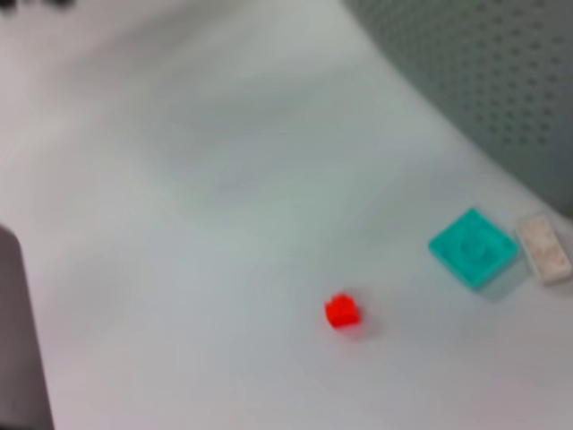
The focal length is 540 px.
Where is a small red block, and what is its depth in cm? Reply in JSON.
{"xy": [343, 313], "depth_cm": 29.2}
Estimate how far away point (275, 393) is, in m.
0.29
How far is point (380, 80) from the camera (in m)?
0.39
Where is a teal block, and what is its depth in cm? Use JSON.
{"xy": [472, 246], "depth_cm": 29.3}
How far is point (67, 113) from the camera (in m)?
0.48
